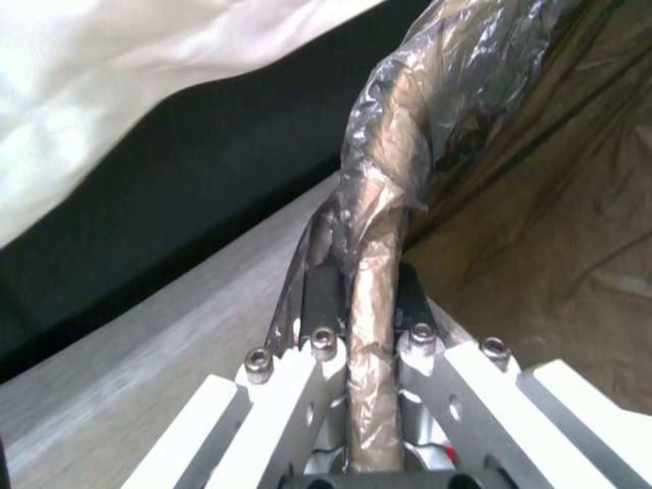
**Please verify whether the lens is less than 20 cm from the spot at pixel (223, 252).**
Nope

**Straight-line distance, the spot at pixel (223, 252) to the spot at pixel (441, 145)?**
Around 24.3 cm

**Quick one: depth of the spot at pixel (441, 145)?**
Around 12.0 cm

